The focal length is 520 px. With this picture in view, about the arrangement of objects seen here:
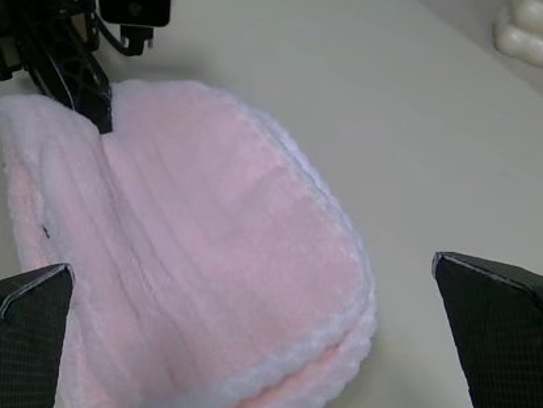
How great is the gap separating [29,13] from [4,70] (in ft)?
0.11

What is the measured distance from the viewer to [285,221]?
0.21 meters

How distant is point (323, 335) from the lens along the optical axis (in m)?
0.18

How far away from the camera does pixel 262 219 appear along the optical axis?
21.3 centimetres

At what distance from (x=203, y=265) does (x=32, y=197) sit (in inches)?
2.85

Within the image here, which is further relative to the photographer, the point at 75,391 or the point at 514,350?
the point at 75,391

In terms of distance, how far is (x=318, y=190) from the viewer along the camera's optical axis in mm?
219

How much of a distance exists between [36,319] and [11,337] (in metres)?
0.01

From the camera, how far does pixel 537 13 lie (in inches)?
22.00

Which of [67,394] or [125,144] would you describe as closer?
[67,394]

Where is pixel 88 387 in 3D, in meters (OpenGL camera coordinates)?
(-0.062, -0.063, -0.167)

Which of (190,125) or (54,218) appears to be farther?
(190,125)

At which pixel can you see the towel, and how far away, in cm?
[198, 247], 20.3 cm

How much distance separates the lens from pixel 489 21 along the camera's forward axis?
0.64 meters

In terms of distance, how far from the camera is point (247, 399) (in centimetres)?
17.0

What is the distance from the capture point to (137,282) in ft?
0.60

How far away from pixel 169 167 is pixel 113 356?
0.09 metres

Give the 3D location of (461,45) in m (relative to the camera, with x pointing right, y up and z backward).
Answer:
(0.190, 0.160, -0.560)
